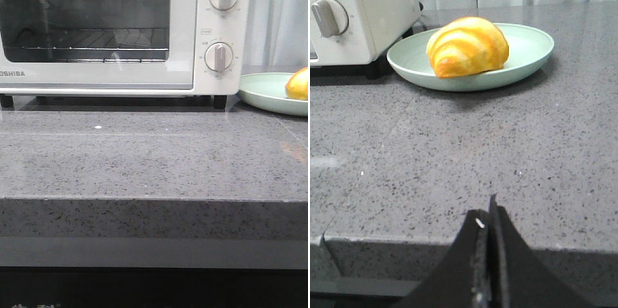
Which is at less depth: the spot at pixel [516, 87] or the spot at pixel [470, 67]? spot at pixel [470, 67]
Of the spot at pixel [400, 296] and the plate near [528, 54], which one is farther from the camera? plate near [528, 54]
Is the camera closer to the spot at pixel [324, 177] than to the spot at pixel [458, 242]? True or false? false
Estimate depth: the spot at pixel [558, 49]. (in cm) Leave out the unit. 42.5
